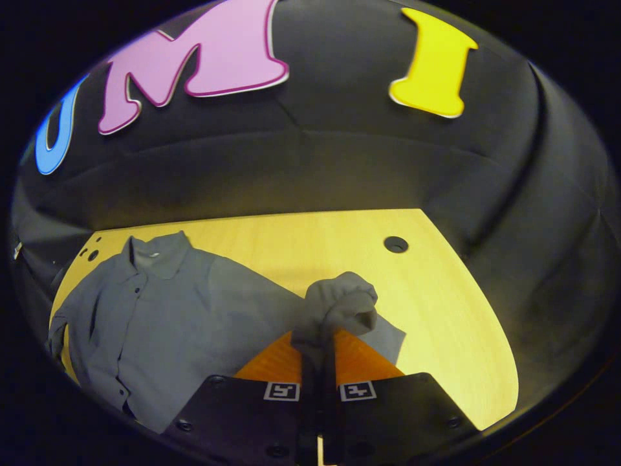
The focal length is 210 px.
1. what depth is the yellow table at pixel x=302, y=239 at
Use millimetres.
Looking through the camera, the yellow table at pixel x=302, y=239 is about 448 millimetres away.
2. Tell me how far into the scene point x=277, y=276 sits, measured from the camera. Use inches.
The distance from the camera to point x=277, y=276 is 14.4 inches.
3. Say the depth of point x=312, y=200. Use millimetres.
The camera is separated from point x=312, y=200 by 493 millimetres.
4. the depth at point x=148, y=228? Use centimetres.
Point x=148, y=228 appears at a camera distance of 48.1 centimetres.
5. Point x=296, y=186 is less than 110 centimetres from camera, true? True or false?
True.
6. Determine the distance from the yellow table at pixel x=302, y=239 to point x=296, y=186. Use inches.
The vector from the yellow table at pixel x=302, y=239 to point x=296, y=186 has a length of 5.3 inches.
